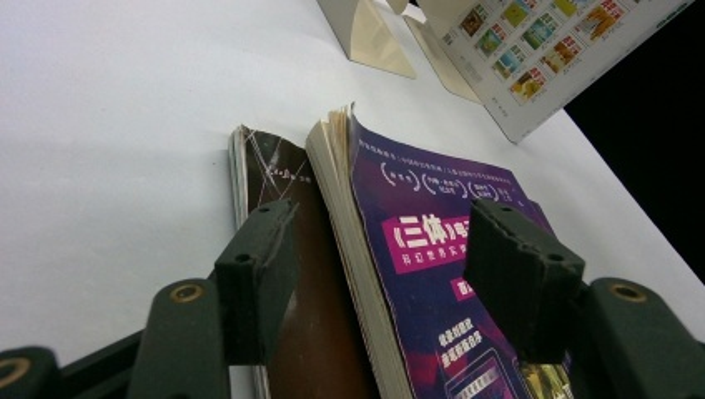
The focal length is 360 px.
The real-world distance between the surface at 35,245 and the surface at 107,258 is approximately 1.9 cm.
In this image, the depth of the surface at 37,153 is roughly 12.5 cm.
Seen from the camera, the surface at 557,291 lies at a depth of 7.0 cm.
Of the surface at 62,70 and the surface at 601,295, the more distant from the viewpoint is the surface at 62,70.
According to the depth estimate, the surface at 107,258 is 11.8 cm from the camera.
